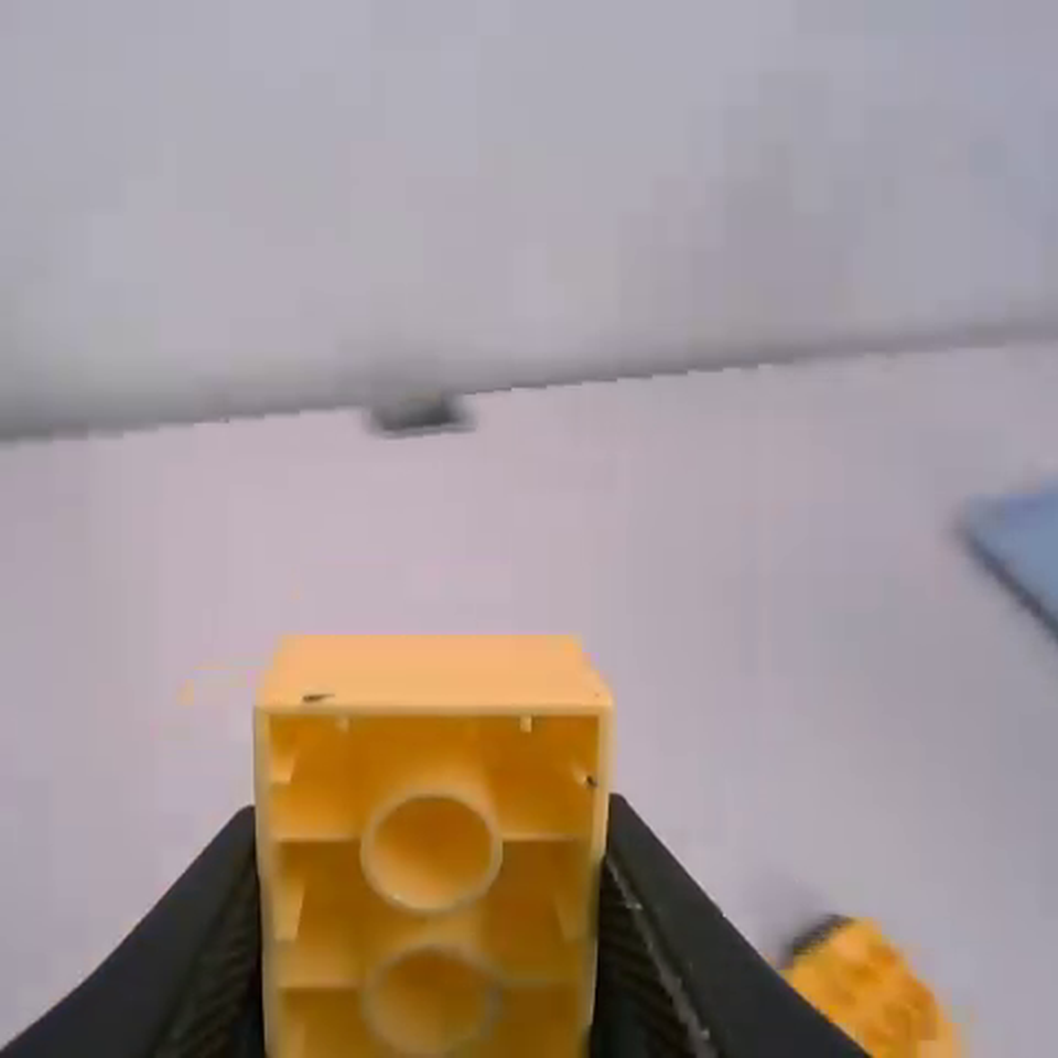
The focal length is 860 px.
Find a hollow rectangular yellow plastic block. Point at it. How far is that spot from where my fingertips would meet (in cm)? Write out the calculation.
Where the fingertips would meet: at (428, 849), depth ≈ 9.5 cm
Hollow rectangular yellow plastic block: at (433, 770), depth ≈ 7.7 cm
Forward = object depth - fingertip depth = 7.7 - 9.5 = -1.8 cm
Right of the fingertips ≈ 0.0 cm
Down from the fingertips ≈ -1.4 cm
Total distance = √(forward² + right² + down²) = √((-1.8)² + 0.0² + (-1.4)²) = 2.3 cm
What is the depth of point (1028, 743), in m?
0.479
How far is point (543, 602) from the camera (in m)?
0.455
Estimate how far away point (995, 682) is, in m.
0.506
